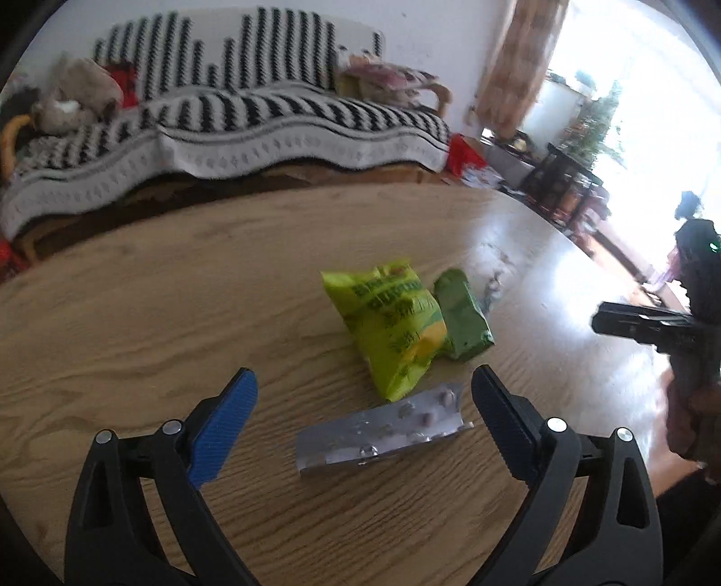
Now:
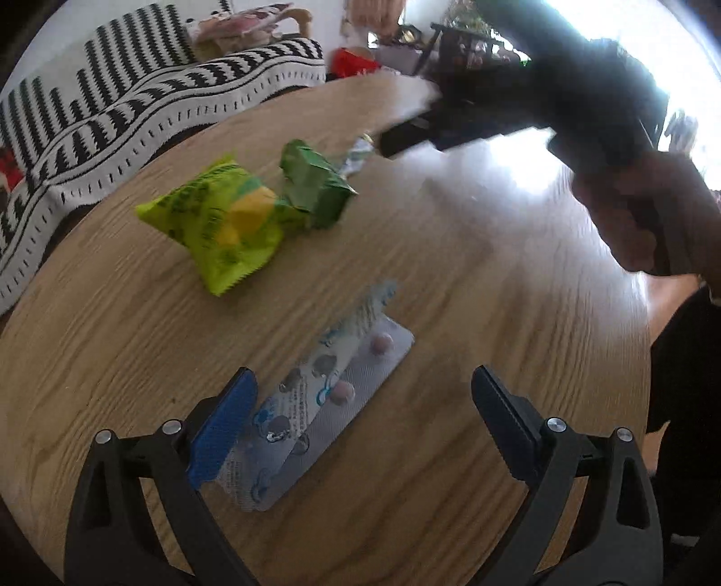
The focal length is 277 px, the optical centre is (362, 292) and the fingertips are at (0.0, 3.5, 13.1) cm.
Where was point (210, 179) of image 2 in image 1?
[410, 294]
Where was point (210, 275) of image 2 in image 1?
[387, 382]
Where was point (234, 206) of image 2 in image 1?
[424, 331]
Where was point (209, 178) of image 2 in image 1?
[409, 292]
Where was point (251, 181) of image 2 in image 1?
[437, 312]
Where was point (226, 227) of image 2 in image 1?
[414, 348]
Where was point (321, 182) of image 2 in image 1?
[481, 332]
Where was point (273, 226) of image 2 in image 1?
[434, 352]
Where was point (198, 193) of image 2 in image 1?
[399, 305]
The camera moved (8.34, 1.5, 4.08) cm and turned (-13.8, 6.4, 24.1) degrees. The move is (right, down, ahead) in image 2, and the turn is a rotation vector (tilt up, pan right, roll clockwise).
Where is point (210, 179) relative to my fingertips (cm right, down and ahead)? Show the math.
Match in image 1: (410, 294)
Lens distortion: too large to triangulate
Estimated depth ≈ 12.6 cm
Right of the camera ≈ -8.3 cm
Down from the camera ≈ -6.2 cm
Offset = (right, down, depth) − fingertips = (-8.3, -6.2, 12.6) − (0.0, 3.5, 13.1) = (-8.3, -9.7, -0.5) cm
If I closed now, would that point be between the fingertips? no
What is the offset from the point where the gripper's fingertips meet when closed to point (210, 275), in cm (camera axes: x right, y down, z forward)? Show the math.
Match in image 1: (387, 382)
Lens distortion: too large to triangulate
Estimated depth ≈ 11.9 cm
Right of the camera ≈ -7.3 cm
Down from the camera ≈ -0.8 cm
Offset = (right, down, depth) − fingertips = (-7.3, -0.8, 11.9) − (0.0, 3.5, 13.1) = (-7.3, -4.3, -1.2) cm
If I closed now, would that point be between the fingertips? no
